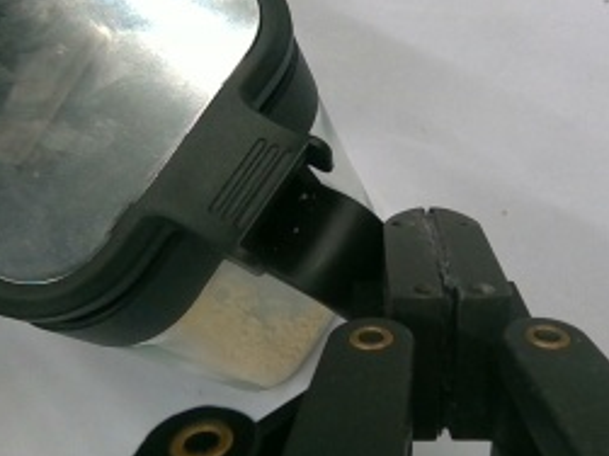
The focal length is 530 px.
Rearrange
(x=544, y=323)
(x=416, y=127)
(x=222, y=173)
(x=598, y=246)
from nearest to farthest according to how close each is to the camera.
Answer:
1. (x=544, y=323)
2. (x=222, y=173)
3. (x=598, y=246)
4. (x=416, y=127)

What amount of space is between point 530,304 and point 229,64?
4.15 inches

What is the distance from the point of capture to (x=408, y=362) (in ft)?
0.209

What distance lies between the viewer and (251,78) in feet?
0.310

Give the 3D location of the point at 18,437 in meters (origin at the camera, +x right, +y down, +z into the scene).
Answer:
(-0.094, 0.070, 0.191)

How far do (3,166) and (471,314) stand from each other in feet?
0.274

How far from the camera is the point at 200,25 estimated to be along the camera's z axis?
98 millimetres

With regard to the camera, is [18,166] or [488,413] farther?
[18,166]

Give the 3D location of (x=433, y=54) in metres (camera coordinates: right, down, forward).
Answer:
(0.049, -0.066, 0.195)

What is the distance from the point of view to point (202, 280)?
103 millimetres

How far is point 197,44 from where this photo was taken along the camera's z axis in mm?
97

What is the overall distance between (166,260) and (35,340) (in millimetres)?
137

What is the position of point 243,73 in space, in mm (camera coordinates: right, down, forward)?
(-10, -27, 94)

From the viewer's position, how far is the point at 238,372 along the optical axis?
0.495 feet

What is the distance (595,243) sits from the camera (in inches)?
5.69

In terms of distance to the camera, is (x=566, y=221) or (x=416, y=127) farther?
(x=416, y=127)

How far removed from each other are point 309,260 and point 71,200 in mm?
41

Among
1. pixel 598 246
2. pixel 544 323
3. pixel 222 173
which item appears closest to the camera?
pixel 544 323

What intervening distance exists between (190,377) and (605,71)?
0.171 meters

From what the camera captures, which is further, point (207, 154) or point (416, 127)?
point (416, 127)

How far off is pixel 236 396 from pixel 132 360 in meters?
0.042

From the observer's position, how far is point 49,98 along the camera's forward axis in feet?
0.331

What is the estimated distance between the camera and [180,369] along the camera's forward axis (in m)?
0.178
